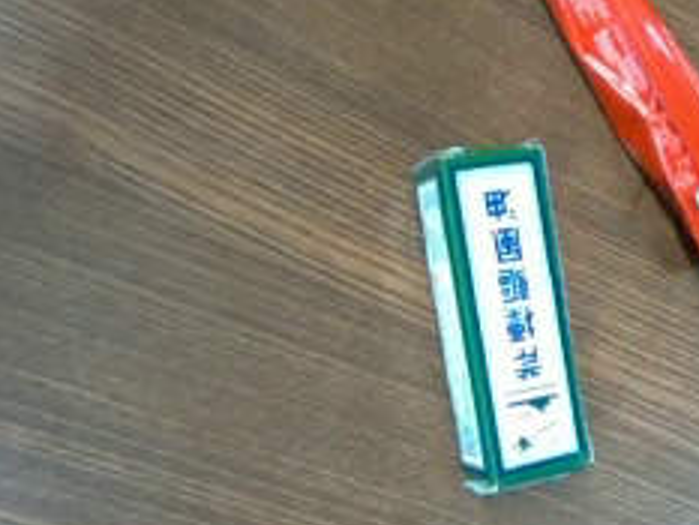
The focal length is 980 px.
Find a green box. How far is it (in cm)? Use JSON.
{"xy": [484, 193], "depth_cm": 27.1}
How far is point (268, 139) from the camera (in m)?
0.279
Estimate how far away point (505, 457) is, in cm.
26.9
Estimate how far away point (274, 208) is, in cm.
27.9
